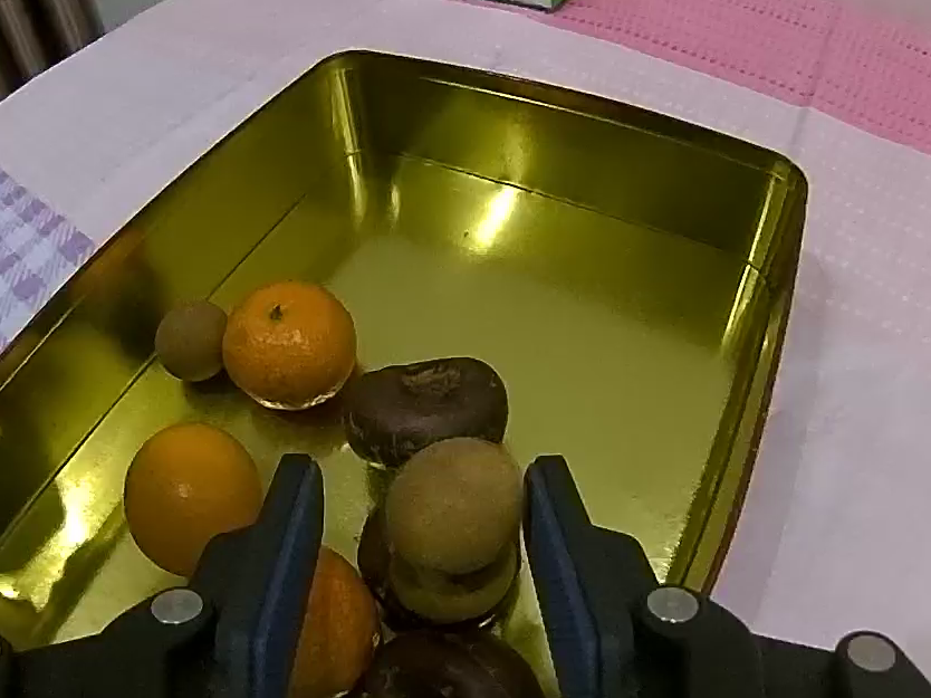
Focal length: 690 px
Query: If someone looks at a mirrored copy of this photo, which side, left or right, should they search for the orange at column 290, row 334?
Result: right
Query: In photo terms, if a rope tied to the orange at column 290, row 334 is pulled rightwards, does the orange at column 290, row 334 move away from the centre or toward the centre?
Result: toward the centre
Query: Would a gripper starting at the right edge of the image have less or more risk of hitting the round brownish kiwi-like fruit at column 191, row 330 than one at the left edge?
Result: less
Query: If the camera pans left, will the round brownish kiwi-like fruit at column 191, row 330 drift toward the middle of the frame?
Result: yes
